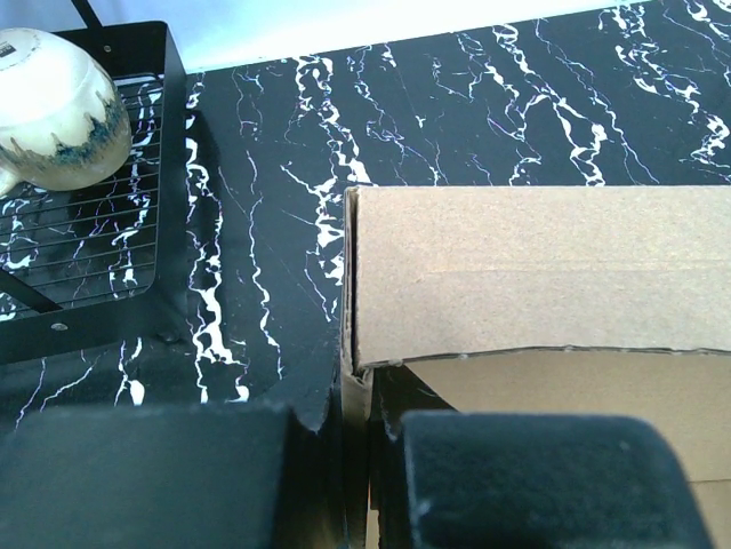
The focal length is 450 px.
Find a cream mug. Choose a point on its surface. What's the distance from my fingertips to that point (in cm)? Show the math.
Where the fingertips would meet: pixel (361, 336), depth ~ 14.9 cm
Cream mug: pixel (64, 120), depth ~ 29.6 cm
Forward = object depth - fingertip depth = 29.6 - 14.9 = 14.7 cm
Right of the fingertips ~ -20.2 cm
Down from the fingertips ~ -12.6 cm
Straight-line distance = sqrt(forward**2 + right**2 + down**2) = sqrt(14.7**2 + (-20.2)**2 + (-12.6)**2) = 28.0 cm
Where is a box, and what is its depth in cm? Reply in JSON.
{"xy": [579, 300], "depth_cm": 8.9}
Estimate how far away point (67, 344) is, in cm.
27.2
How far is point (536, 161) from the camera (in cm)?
37.9
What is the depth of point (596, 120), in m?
0.404
